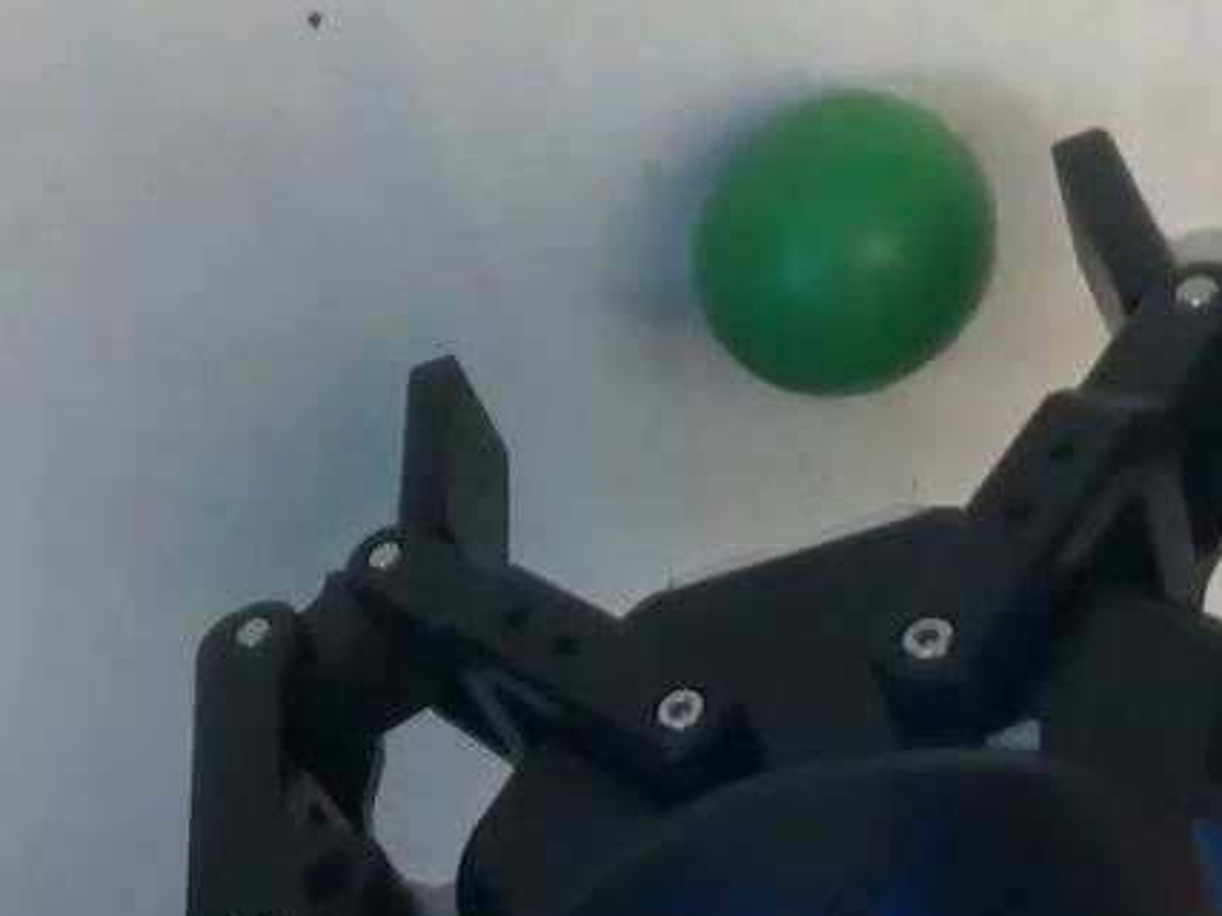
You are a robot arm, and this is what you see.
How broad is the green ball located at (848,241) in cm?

4.3 centimetres

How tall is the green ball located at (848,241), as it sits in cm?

4.2 centimetres

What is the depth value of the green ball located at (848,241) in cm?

23.8 centimetres

